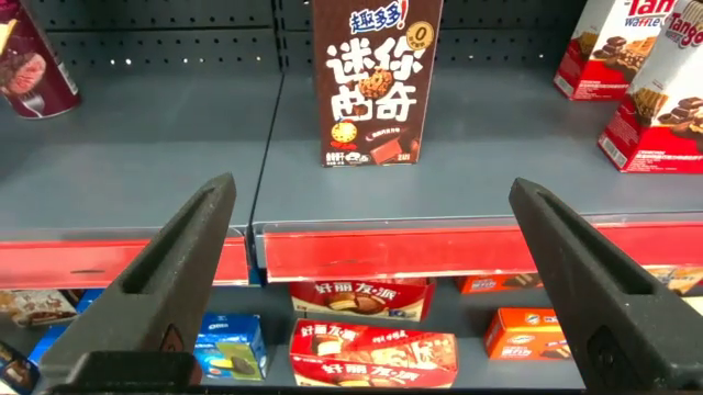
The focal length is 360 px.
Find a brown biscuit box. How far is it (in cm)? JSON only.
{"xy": [375, 33], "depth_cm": 22.9}
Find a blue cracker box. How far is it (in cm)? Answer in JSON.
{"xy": [231, 349], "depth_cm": 47.4}
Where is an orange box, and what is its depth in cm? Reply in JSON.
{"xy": [523, 338], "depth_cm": 48.1}
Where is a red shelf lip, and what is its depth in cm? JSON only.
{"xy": [52, 263], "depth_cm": 25.0}
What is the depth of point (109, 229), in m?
0.247
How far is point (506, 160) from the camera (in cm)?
29.1
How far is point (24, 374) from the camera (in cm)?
53.5
